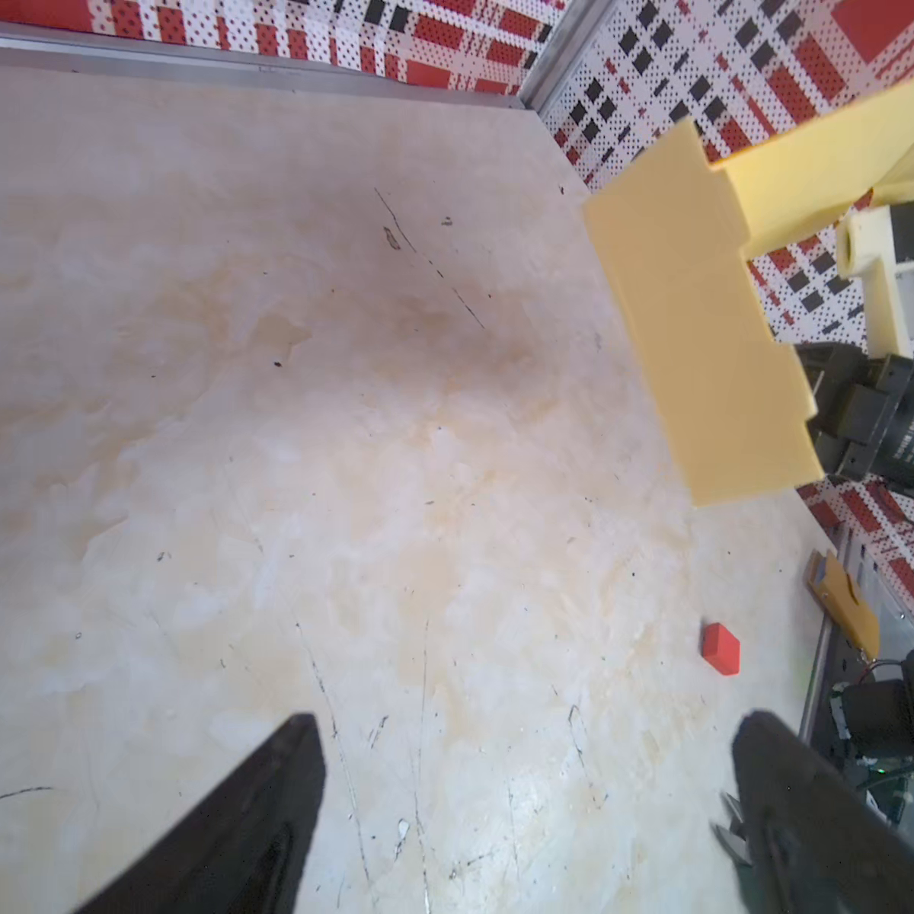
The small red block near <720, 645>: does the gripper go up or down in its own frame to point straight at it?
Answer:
down
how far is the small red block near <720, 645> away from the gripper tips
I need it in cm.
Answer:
roughly 40.3 centimeters
